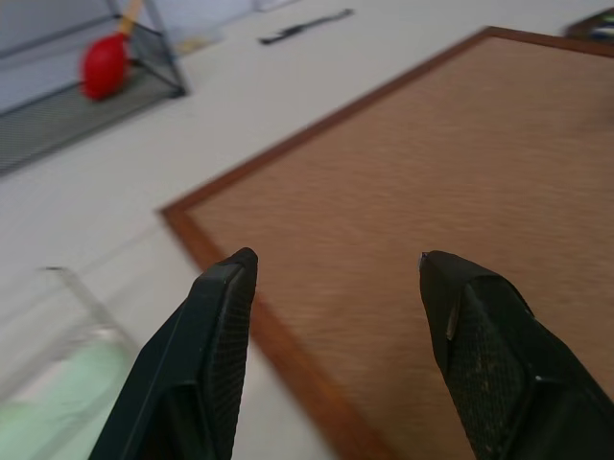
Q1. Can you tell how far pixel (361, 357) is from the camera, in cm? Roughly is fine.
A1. Close to 18 cm.

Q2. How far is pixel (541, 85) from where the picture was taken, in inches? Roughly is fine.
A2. Looks like 13 in.

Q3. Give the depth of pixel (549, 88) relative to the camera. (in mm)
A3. Somewhere near 313 mm.

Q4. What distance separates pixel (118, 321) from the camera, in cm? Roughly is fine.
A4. 23 cm.

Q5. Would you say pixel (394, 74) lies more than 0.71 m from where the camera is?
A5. no

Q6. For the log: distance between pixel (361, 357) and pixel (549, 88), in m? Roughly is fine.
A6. About 0.29 m, straight-line.

